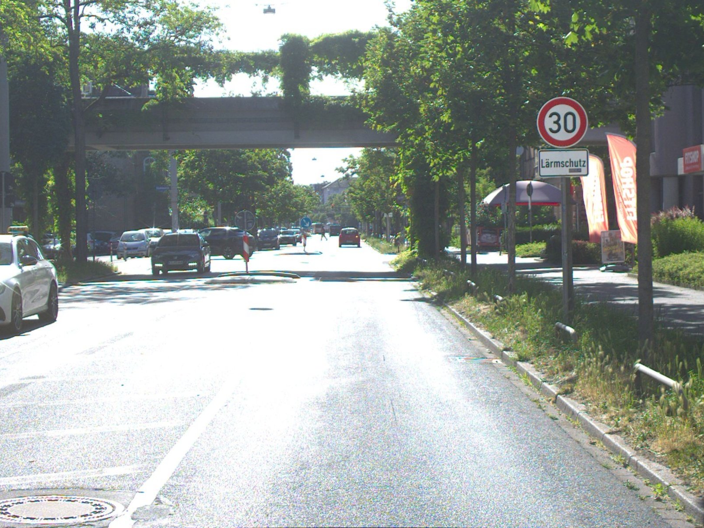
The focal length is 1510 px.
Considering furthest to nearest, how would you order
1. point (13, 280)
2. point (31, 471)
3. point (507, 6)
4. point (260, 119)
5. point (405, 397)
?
point (260, 119), point (13, 280), point (507, 6), point (405, 397), point (31, 471)

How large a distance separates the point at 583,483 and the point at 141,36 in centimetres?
3973

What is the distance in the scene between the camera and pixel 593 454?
427 inches

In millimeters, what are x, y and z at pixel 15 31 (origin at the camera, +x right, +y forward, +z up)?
(-7178, 32122, 4916)

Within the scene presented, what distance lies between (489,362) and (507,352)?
1257 millimetres

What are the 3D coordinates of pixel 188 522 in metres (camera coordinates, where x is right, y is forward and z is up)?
(-0.87, 8.01, -1.36)

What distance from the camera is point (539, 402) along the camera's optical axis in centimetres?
1408

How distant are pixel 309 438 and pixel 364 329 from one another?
39.7ft

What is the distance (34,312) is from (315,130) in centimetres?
3374

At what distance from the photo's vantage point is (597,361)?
15.2 m

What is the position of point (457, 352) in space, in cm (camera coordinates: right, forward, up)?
(137, 1951, -114)

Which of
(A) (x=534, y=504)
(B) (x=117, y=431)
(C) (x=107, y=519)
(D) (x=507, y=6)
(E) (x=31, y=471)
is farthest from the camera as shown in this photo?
(D) (x=507, y=6)

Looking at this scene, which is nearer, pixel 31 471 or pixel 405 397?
pixel 31 471

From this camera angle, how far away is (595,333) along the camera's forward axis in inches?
683

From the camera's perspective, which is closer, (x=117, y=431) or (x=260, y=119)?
(x=117, y=431)

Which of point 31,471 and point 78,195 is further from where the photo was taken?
point 78,195

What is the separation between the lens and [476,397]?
14498mm

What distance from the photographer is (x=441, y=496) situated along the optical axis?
359 inches

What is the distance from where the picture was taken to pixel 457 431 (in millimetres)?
11967

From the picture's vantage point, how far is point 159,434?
1127cm

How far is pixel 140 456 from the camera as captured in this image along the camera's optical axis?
10372 mm

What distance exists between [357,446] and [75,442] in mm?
2032

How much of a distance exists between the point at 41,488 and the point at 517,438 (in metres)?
4.10
